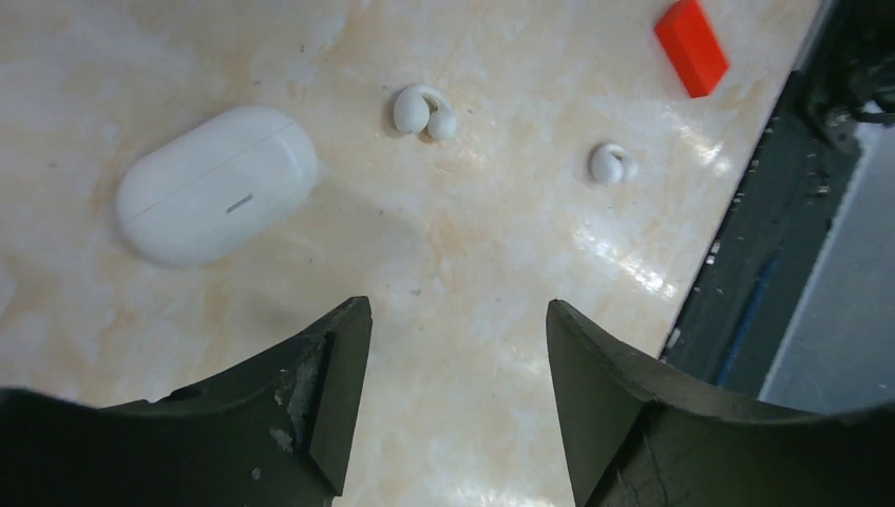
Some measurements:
- distance, fingertips to the earbud @ (423, 110): 0.089 m.
- approach-axis distance from fingertips to the charging case @ (231, 176): 0.037 m.
- left or right from the gripper to the charging case @ (231, 176): Left.
